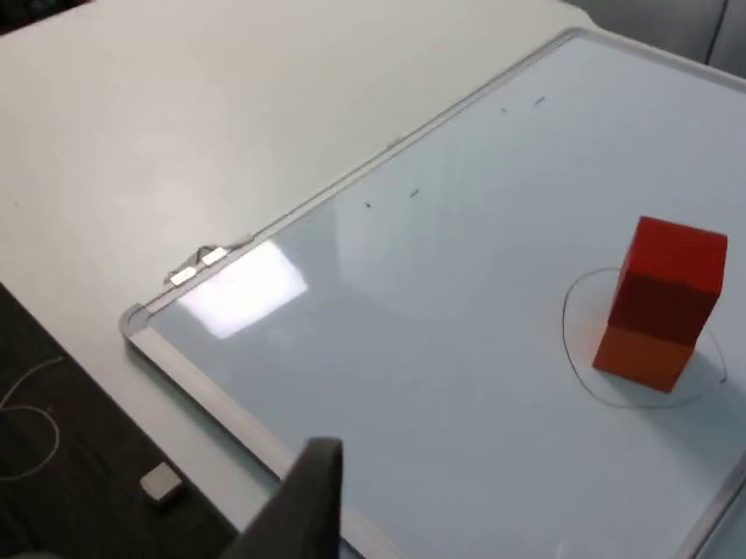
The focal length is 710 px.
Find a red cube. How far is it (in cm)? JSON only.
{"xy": [670, 281], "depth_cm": 38.8}
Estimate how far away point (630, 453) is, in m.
0.431
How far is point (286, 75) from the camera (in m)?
0.762
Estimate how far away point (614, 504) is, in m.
0.409
